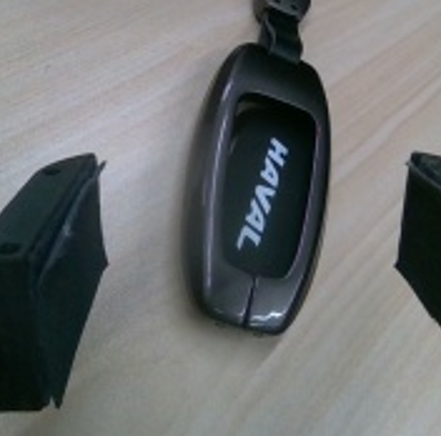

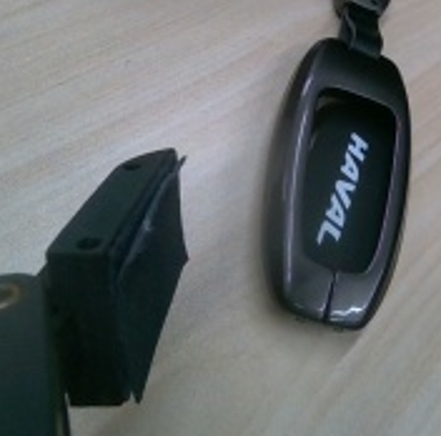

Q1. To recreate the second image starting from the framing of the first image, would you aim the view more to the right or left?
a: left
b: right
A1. a: left

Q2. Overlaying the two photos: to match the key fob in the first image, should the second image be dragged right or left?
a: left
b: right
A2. a: left

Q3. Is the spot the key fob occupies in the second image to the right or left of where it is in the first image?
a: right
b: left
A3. a: right

